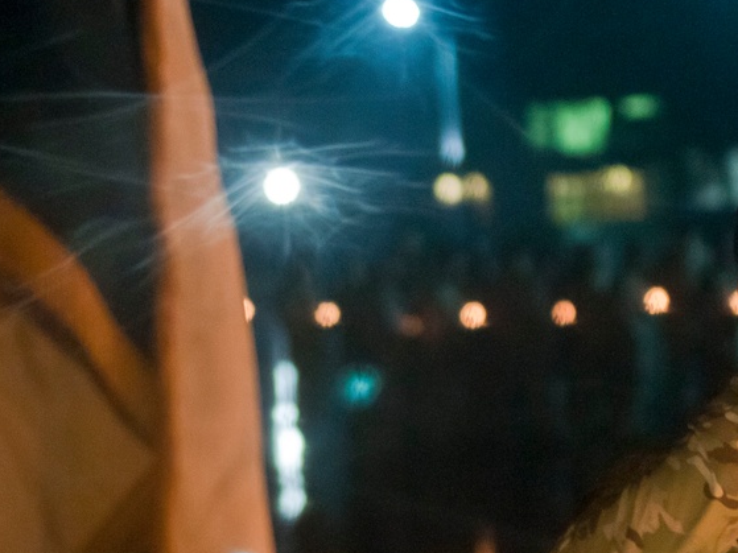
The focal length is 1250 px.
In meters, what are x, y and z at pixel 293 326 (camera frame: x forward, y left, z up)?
(16.93, 1.01, -0.68)

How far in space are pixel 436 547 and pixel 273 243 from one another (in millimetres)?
8516

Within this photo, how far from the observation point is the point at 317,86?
938 cm

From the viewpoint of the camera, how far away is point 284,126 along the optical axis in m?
12.2

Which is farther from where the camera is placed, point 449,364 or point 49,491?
point 449,364

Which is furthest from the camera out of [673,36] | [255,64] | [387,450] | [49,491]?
[673,36]

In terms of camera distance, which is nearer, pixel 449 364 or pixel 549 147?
pixel 449 364

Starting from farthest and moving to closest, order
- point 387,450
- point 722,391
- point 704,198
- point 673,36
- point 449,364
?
point 704,198, point 673,36, point 449,364, point 387,450, point 722,391

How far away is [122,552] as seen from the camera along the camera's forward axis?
1285 millimetres

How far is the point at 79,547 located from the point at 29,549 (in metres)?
0.05

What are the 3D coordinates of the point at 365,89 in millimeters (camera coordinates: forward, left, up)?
(12090, 34, 1797)

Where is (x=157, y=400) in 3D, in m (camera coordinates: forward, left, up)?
(1.29, 0.22, -0.13)

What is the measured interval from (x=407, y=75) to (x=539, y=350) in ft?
11.9

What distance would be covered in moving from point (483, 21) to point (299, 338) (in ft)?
20.0

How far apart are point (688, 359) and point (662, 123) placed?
52.2 ft

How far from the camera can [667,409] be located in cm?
1334

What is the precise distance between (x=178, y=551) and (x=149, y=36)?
54 centimetres

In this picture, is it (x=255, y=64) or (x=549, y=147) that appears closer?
(x=255, y=64)

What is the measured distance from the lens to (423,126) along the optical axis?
18.9 m

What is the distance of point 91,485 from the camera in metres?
1.29

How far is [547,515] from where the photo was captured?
9.31 metres

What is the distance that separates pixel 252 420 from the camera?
1.38 m

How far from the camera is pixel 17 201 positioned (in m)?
1.26
